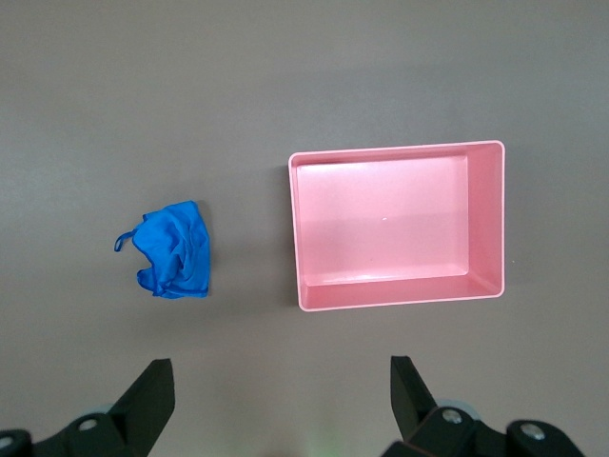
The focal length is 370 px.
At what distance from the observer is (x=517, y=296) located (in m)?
0.675

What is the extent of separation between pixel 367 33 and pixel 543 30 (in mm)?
298

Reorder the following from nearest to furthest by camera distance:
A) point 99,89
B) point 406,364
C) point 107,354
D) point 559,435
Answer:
1. point 559,435
2. point 406,364
3. point 99,89
4. point 107,354

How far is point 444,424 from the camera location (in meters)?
0.101

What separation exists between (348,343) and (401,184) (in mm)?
305

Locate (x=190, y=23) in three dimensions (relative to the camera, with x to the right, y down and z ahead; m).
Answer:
(-0.192, -0.342, 0.605)

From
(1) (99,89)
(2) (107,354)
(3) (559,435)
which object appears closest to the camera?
(3) (559,435)

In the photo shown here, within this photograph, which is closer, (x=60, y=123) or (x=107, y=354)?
(x=60, y=123)

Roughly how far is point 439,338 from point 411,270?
0.141 m

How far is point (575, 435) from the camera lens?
0.714 meters

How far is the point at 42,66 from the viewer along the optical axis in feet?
2.000

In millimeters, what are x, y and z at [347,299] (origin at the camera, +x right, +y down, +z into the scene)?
(67, 113, 602)

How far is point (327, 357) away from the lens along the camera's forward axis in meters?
0.684

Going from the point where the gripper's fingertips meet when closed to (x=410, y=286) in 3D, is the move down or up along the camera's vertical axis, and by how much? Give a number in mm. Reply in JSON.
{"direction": "down", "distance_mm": 38}

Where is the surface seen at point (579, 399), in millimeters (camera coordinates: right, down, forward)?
(525, 327, 704)

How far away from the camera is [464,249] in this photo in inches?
26.15

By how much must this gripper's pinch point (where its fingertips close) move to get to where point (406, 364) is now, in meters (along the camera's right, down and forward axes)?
(0.049, -0.009, -0.024)

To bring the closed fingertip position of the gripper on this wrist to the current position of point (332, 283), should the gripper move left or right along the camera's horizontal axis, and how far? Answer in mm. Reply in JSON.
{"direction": "right", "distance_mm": 57}

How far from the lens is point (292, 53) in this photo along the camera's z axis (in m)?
0.614

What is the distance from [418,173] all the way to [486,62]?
8.60 inches

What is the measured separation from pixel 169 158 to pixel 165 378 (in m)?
0.556

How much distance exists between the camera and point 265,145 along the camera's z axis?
0.633 meters

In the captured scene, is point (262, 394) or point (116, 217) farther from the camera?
point (262, 394)

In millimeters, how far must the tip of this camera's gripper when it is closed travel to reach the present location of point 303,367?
558

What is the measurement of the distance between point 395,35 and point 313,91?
0.165m

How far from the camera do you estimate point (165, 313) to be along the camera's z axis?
2.199 feet
